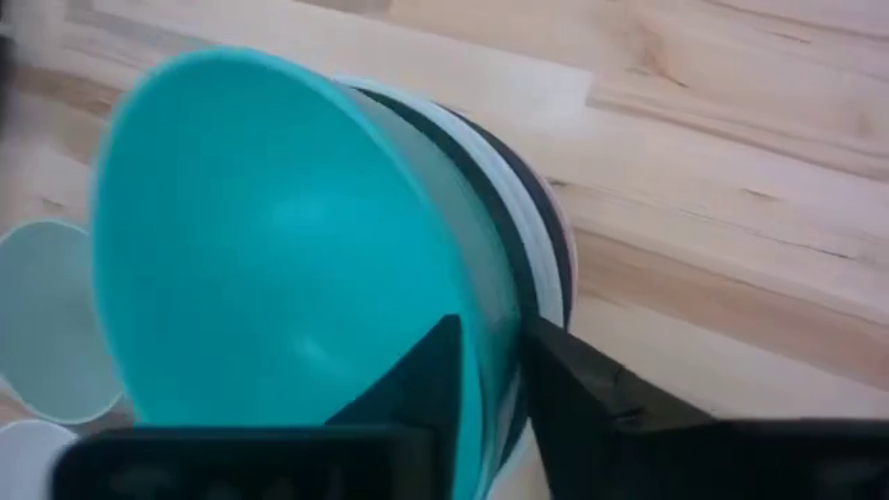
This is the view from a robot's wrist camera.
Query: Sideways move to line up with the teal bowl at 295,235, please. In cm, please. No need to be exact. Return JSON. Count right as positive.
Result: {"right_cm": -7}
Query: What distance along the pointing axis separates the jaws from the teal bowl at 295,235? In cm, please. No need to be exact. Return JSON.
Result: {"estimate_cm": 6}
